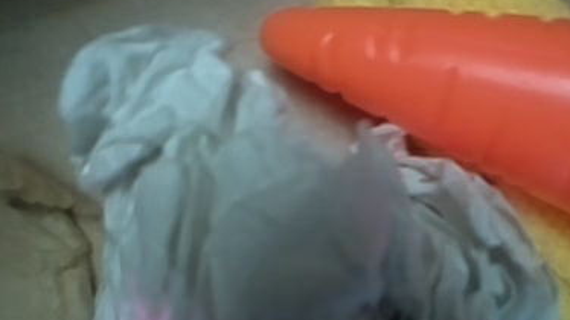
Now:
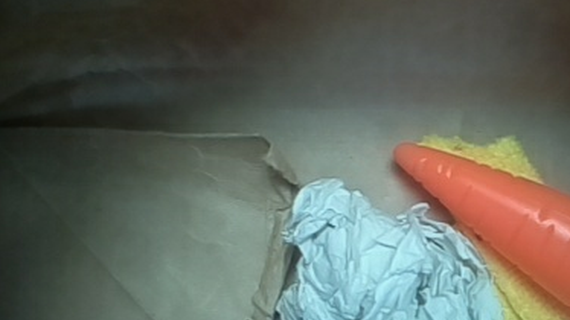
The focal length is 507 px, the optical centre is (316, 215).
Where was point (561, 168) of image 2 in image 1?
out of view
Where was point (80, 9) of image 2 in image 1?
out of view
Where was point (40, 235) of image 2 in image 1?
out of view
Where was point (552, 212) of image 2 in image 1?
out of view
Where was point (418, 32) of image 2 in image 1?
out of view
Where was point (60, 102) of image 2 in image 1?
out of view
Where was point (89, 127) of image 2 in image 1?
out of view
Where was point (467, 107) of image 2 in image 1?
out of view
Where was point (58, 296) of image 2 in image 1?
out of view
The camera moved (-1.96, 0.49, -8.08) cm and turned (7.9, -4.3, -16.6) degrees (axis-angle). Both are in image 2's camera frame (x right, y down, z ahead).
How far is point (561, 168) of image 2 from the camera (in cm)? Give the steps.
In image 1: out of view, so can't triangulate
Estimated depth ≈ 15.5 cm
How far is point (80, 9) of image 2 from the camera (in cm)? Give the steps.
In image 1: out of view, so can't triangulate
Estimated depth ≈ 11.7 cm
